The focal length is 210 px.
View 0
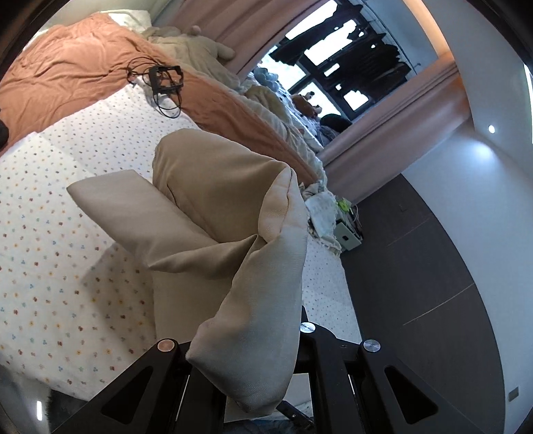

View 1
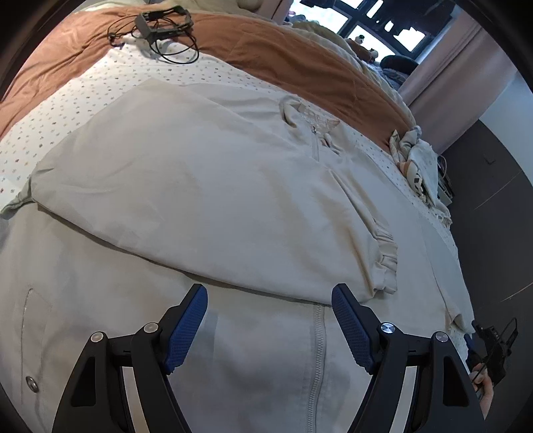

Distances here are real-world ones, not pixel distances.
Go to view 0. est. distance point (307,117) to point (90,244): 2.34 m.
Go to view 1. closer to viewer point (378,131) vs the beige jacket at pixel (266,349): The beige jacket at pixel (266,349).
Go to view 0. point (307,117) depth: 2.15 m.
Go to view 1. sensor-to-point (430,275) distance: 0.33 m.
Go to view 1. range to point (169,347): 0.06 m.
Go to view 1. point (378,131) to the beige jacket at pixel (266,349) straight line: 0.74 m.
